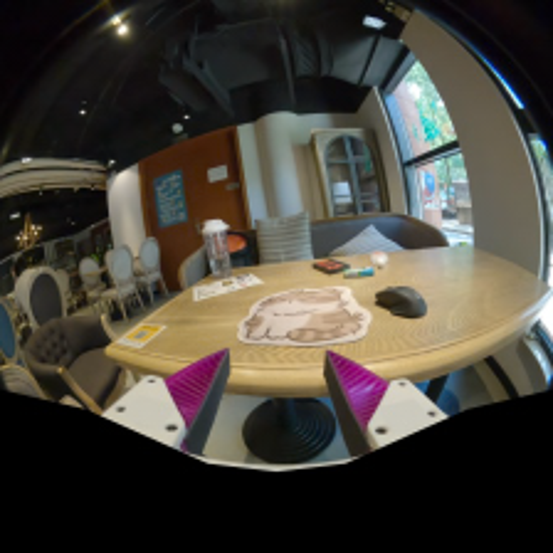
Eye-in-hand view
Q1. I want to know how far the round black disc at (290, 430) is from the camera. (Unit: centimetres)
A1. about 86.2 centimetres

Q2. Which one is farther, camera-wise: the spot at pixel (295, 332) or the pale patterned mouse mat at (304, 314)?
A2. the pale patterned mouse mat at (304, 314)

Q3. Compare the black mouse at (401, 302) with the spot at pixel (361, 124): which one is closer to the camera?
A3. the black mouse at (401, 302)

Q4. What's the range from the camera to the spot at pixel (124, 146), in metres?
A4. about 2.512 metres

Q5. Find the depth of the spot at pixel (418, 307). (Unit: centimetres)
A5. about 31.8 centimetres

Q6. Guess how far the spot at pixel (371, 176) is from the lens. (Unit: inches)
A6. about 96.6 inches

